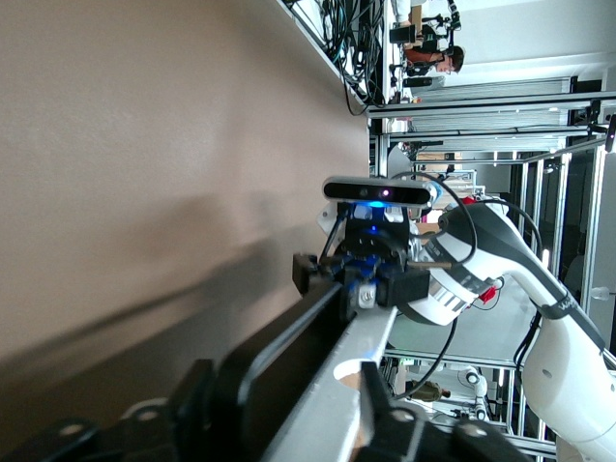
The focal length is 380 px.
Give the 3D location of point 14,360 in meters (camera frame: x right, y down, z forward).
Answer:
(-0.165, 0.073, 0.209)

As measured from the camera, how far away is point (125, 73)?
0.28 metres

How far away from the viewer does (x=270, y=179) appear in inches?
21.31

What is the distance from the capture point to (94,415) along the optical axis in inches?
10.25

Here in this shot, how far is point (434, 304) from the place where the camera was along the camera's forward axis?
0.46m

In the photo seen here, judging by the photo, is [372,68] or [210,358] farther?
[372,68]

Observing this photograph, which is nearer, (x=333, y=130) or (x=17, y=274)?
(x=17, y=274)

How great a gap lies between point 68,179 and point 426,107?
47.01 inches

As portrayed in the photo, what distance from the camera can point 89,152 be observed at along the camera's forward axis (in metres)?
0.25

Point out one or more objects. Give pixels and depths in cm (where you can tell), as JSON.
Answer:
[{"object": "handle", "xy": [278, 352]}, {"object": "panel", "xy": [361, 352], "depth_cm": 22.5}]

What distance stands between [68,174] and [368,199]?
235 mm

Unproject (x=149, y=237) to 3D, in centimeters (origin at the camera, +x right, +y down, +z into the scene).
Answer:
(-13.1, 0.5, 30.9)

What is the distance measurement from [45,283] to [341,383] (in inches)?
7.28

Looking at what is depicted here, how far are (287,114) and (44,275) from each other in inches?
17.58

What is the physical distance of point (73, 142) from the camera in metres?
0.24

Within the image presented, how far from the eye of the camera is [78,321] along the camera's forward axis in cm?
24.8

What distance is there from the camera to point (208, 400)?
0.13 m
